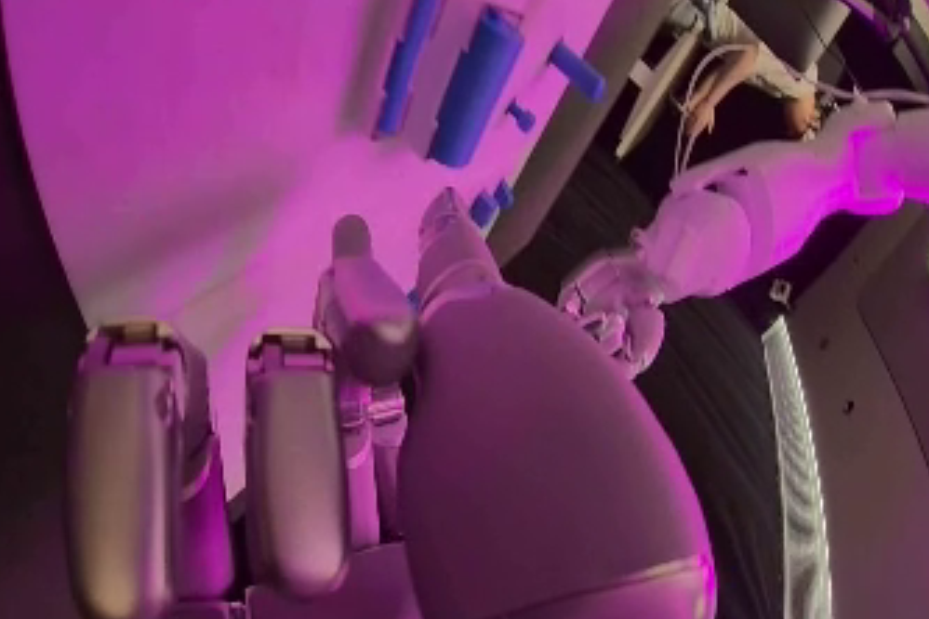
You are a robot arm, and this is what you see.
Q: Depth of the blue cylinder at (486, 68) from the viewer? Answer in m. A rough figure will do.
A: 0.15 m
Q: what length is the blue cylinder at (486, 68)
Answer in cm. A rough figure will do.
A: 6 cm
